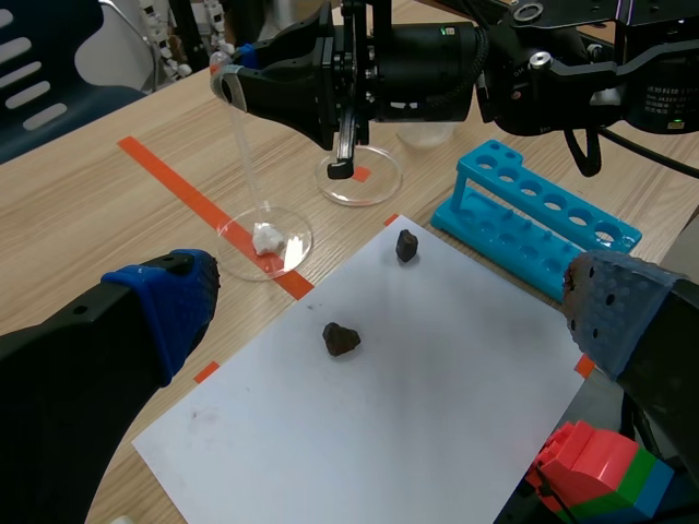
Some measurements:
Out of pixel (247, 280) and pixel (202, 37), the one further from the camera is pixel (202, 37).
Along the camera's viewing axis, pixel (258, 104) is 10.4 inches out.
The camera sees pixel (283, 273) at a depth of 15.1 inches.
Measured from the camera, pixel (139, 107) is 21.5 inches away.
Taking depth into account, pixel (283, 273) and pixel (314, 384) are 4.3 inches apart.
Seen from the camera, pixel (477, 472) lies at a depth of 11.1 inches.
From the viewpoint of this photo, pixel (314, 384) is 12.6 inches away.
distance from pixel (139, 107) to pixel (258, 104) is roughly 14.6 inches
